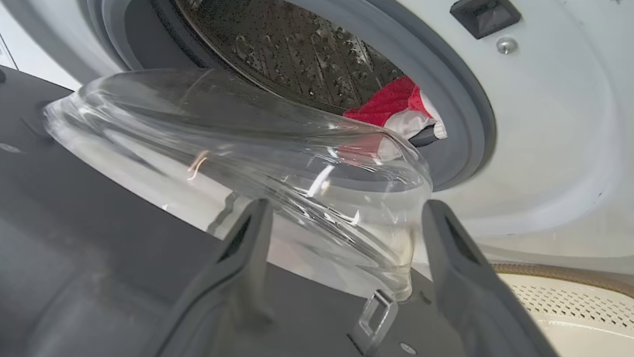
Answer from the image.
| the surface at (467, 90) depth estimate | 21.7cm |
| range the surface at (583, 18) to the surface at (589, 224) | 21.5cm |
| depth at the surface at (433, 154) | 35.3cm |
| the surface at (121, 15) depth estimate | 27.8cm |
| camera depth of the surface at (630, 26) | 12.1cm |
